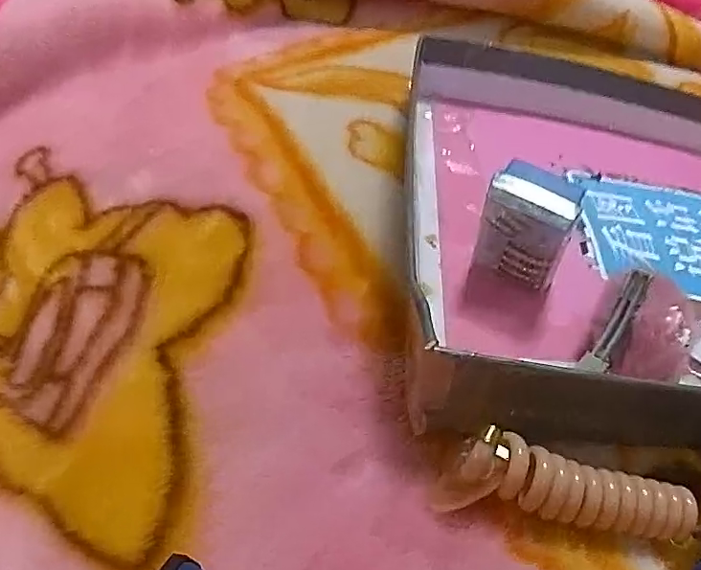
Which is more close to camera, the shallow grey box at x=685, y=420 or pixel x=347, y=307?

the shallow grey box at x=685, y=420

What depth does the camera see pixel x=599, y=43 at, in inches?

17 in

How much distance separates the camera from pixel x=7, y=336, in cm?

19 cm

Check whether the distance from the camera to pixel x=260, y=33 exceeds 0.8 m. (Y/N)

N

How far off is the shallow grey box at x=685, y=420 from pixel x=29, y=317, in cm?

23 cm

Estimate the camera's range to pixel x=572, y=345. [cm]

20 cm

